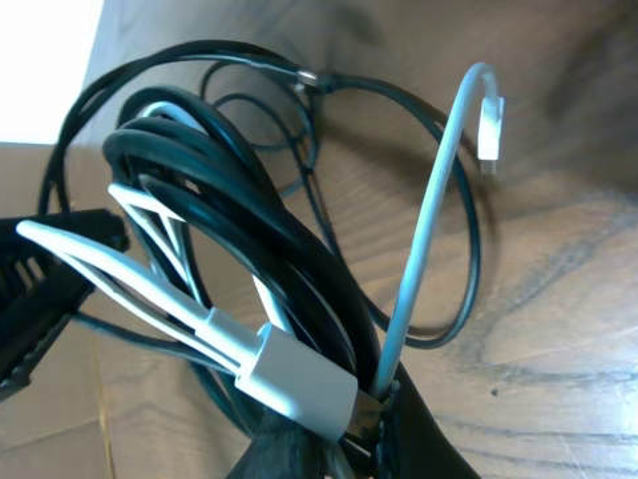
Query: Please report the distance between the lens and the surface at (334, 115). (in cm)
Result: The camera is 25 cm from the surface at (334, 115).
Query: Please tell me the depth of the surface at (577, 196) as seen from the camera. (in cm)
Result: I'd estimate 15 cm.
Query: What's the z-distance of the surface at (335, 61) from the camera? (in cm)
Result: Looks like 25 cm.
